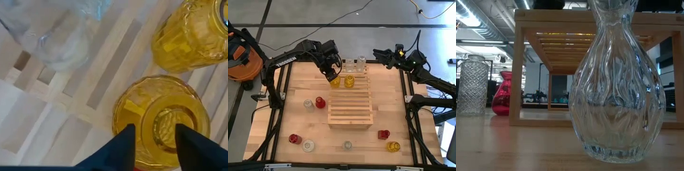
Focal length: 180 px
left-right and up-down from the tool axis to the yellow vase at <160, 121> ... 0.3 centimeters to the right; 0.6 centimeters up
